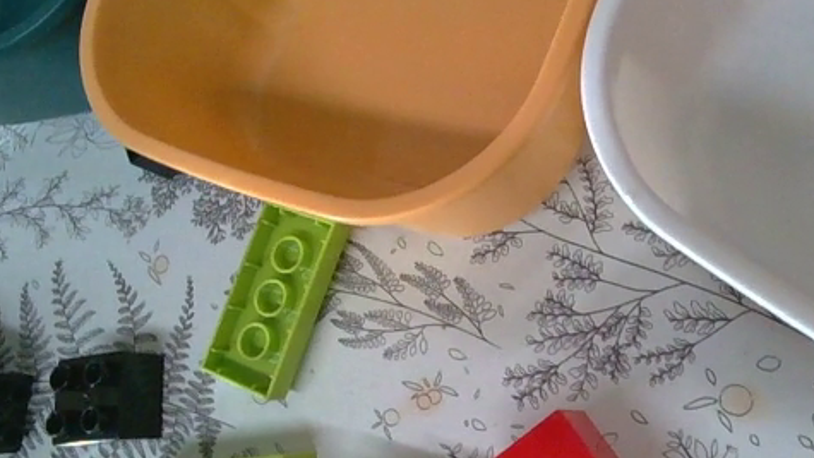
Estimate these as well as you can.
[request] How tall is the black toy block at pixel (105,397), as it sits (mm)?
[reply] It's 24 mm tall.
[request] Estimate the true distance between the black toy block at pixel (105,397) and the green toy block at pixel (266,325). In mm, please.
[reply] The distance is about 65 mm.
